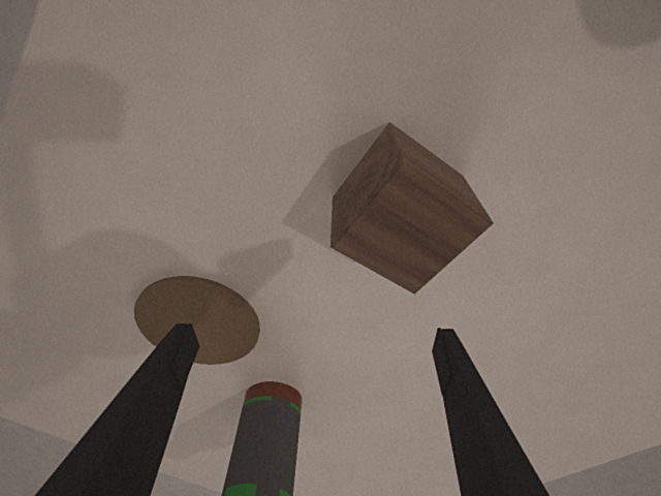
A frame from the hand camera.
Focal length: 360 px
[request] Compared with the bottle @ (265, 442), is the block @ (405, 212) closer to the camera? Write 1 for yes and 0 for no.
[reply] 1
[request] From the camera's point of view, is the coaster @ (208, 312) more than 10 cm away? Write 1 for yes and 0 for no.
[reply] 1
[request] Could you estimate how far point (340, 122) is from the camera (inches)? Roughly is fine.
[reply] About 8 in.
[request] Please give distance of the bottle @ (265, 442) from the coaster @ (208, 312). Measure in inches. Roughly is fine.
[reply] About 5 in.
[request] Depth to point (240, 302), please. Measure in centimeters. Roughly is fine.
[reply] About 27 cm.
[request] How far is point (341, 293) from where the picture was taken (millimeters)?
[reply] About 268 mm.
